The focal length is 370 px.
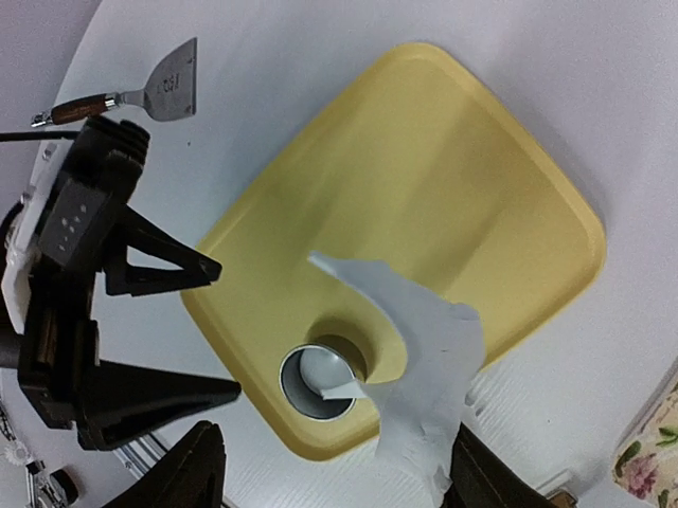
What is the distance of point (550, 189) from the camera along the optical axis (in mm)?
217

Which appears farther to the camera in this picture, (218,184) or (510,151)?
(218,184)

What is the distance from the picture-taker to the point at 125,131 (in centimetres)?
10.2

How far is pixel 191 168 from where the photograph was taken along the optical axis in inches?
12.76

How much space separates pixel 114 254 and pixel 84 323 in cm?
5.1

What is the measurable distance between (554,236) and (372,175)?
0.453 ft

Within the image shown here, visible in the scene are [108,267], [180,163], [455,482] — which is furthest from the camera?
[180,163]

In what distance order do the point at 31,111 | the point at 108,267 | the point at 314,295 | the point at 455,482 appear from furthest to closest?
the point at 31,111
the point at 314,295
the point at 108,267
the point at 455,482

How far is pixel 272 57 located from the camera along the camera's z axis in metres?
0.287

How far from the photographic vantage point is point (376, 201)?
0.859 ft

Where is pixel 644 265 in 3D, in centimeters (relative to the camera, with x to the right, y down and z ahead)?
(22.4, 0.7, 19.4)

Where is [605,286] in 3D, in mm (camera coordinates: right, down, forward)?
(194, 22, 207)

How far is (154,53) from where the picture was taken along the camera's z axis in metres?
0.340

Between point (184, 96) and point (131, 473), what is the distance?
48.6cm

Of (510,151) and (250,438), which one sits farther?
(250,438)

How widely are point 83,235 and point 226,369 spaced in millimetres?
250

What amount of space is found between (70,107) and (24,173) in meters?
0.281

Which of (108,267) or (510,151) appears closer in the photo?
(108,267)

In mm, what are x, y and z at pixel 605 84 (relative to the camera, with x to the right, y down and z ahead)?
(201, -125, 194)

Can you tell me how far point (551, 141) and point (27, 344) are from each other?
32.2 centimetres

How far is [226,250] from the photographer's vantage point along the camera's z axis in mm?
311

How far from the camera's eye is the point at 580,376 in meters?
0.216

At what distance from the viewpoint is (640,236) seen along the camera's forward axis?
0.639 ft
